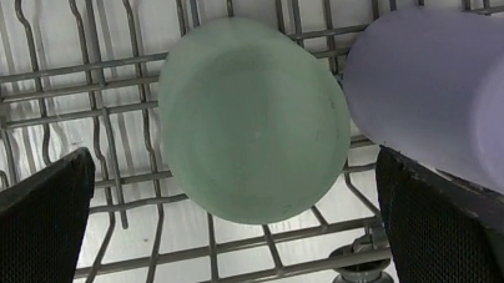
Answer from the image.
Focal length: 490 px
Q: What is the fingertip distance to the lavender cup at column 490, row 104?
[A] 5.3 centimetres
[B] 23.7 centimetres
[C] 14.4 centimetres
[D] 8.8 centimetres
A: D
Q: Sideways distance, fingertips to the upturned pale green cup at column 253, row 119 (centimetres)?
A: right 0.7 centimetres
